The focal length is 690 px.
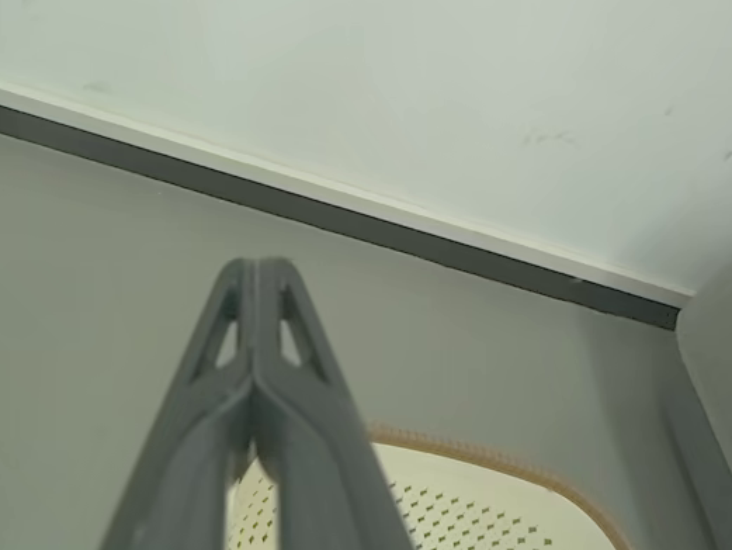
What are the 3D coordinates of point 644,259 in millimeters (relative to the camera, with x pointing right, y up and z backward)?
(325, 20, -859)

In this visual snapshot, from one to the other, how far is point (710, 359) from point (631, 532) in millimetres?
182

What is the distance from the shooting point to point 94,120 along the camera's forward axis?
696 millimetres

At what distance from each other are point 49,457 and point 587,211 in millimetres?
621

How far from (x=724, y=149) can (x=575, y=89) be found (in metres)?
0.180

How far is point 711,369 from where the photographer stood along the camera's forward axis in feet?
2.292

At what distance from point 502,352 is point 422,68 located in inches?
12.86

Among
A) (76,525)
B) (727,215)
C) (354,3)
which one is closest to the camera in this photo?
(76,525)

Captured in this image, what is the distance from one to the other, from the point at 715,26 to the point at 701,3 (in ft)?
0.094

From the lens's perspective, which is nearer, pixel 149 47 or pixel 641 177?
pixel 149 47

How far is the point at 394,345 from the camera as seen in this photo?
0.741 metres

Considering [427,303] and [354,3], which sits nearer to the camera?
[354,3]

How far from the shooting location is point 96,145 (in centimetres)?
72.8

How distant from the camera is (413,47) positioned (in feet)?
2.214

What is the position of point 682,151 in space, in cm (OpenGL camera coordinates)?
(32.8, 13.1, -76.3)

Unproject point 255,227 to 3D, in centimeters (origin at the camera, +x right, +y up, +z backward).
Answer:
(-12.7, 5.7, -77.9)

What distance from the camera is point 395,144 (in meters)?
0.746

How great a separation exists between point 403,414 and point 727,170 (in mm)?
436

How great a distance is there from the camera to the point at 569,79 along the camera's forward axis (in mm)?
704

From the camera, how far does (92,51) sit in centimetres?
65.7

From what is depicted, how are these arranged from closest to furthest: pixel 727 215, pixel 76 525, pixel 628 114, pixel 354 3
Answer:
pixel 76 525
pixel 354 3
pixel 628 114
pixel 727 215

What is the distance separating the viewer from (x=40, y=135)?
2.344 feet
